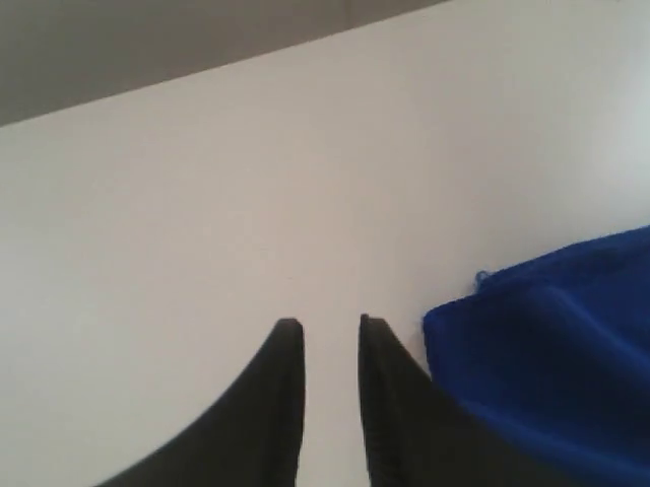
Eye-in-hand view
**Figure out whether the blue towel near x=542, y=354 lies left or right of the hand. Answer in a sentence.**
Compared with the jaws, the blue towel is off to the right.

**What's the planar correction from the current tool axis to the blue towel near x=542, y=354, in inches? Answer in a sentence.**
Move the gripper 3.8 in to the right and 2.6 in down.

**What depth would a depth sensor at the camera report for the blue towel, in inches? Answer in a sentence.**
From where the picture was taken, the blue towel is about 9.0 in away.

